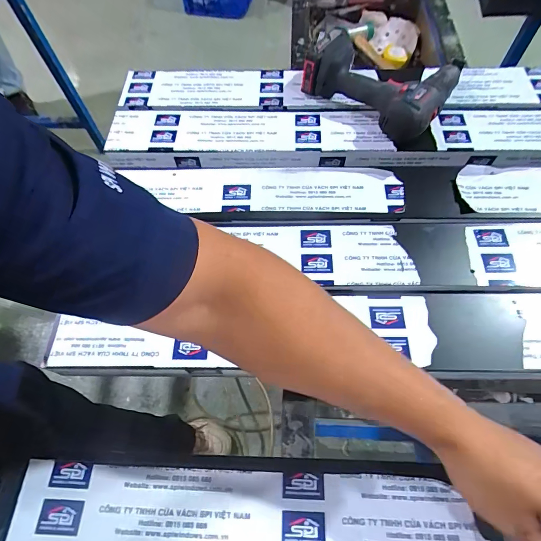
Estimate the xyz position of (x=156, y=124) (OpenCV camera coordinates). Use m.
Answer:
(-0.207, -0.264, 0.643)

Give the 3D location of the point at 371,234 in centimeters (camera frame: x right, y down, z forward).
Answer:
(14.6, -5.3, 51.2)

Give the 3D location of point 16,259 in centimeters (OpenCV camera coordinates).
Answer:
(-12.1, -0.5, 16.9)

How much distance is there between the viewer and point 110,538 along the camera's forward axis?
35.3cm

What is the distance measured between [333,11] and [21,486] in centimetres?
132.7

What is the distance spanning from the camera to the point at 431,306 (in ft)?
1.529

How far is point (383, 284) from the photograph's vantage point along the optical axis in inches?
18.79

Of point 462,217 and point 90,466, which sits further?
point 462,217

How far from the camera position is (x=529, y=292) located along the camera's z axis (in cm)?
46.9

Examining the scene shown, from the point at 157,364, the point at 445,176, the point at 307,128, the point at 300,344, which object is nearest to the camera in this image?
the point at 300,344

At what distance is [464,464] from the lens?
0.278m

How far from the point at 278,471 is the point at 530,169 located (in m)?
0.577

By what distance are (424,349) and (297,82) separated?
0.536m

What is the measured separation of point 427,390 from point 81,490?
0.363 meters

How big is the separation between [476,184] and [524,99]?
0.248 m

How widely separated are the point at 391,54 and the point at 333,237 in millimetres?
678

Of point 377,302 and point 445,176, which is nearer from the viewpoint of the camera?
point 377,302

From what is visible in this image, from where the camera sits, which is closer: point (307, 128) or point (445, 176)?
point (445, 176)

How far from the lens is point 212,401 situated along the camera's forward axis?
1251mm

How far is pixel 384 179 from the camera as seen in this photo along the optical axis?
552mm

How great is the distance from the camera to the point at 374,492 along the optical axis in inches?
14.38

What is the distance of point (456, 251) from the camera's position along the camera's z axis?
492 mm

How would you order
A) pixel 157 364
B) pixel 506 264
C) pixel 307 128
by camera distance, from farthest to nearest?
1. pixel 307 128
2. pixel 506 264
3. pixel 157 364
